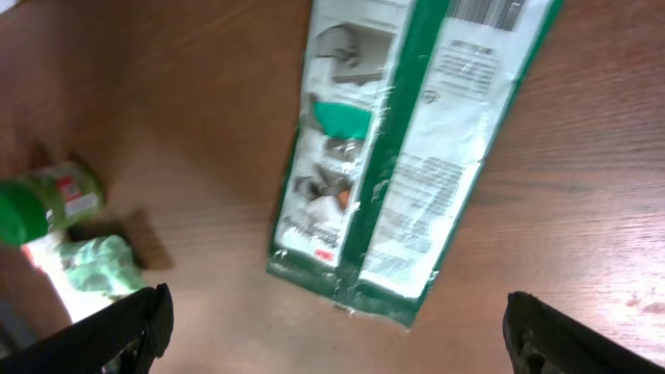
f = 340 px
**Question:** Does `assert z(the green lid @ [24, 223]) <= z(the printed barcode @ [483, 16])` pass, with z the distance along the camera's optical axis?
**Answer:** No

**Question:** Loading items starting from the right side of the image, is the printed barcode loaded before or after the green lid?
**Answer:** Before

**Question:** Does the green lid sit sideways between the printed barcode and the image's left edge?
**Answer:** Yes

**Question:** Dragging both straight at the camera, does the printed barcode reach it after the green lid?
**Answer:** No

